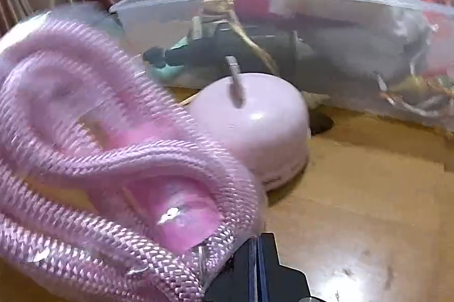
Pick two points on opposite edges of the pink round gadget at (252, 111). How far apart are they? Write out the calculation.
Physical size ≈ 5.6 cm
Edges: (219, 80), (306, 163)
Apparent size = √((306 - 219)² + (163 - 80)²) = 120 px
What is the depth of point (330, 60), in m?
0.157
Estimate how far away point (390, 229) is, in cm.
12.1
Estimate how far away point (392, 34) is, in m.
0.129
